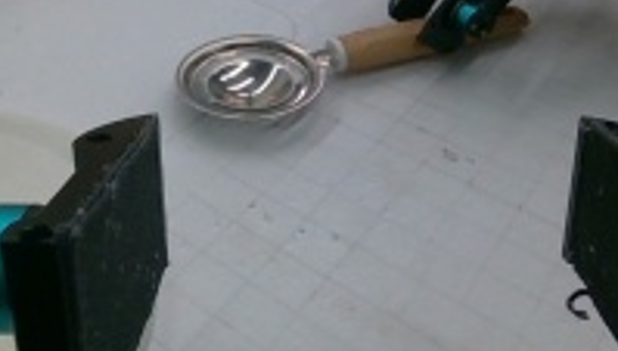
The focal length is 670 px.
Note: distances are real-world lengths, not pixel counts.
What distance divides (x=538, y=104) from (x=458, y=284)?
12.6 centimetres

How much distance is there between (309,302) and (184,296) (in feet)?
0.153

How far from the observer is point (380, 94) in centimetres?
34.4

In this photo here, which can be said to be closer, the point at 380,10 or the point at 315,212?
the point at 315,212

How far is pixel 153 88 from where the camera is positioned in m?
0.344

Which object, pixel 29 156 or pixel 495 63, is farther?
pixel 495 63

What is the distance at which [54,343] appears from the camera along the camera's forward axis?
2.86 inches

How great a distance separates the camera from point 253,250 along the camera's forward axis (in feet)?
0.891

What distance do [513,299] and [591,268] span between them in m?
0.162

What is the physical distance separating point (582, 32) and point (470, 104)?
0.104 meters

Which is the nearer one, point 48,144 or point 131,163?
point 131,163

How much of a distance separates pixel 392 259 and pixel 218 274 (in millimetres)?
69

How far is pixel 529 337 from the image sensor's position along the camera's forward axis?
0.247 metres

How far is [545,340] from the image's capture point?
0.246 m

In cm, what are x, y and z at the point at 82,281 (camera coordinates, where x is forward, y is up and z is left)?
(7.3, -1.1, 2.4)

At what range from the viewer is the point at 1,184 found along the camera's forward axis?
27.8cm

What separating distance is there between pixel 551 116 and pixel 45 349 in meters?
0.305

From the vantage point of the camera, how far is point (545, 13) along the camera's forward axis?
1.323 feet

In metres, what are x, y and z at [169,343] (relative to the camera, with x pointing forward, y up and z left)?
(0.241, -0.059, 0.049)

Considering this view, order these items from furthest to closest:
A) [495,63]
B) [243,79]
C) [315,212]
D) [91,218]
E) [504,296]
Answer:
[495,63] → [243,79] → [315,212] → [504,296] → [91,218]

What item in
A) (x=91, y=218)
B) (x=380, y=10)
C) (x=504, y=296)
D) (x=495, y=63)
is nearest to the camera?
(x=91, y=218)

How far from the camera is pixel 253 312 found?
0.251 m

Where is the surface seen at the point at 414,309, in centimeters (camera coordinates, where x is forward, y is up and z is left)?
(25.4, -4.9, -3.9)
